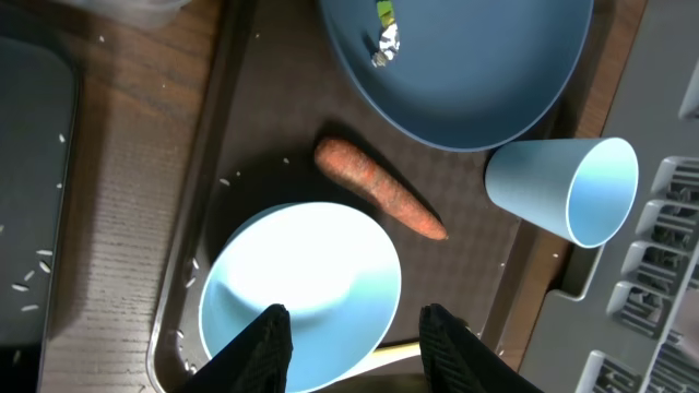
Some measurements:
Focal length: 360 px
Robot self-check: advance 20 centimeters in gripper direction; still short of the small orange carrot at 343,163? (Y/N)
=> N
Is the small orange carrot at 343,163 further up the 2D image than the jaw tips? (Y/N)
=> Y
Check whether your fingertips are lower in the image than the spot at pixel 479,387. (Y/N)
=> N
